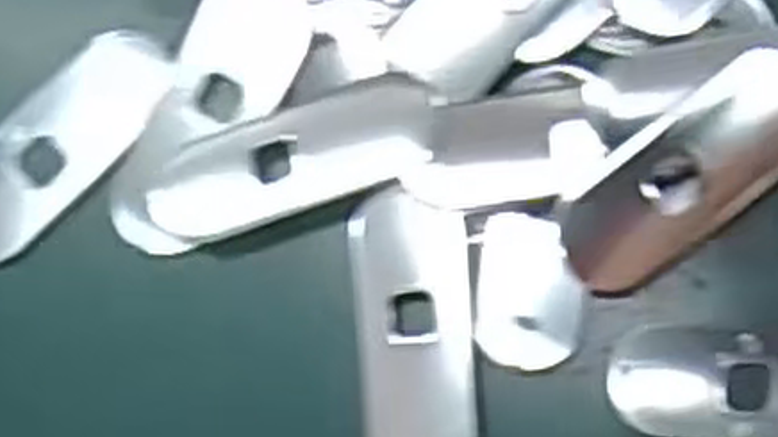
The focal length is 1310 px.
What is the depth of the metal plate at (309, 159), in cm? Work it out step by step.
Edges: (146, 213), (436, 110)
Physical size ≈ 5.2 cm
Size in pixels = √((436 − 146)² + (213 − 110)²) = 308 px
Distance = focal length × physical size ÷ size in pixels = 1310 × 5.2 ÷ 308 = 22.1 cm
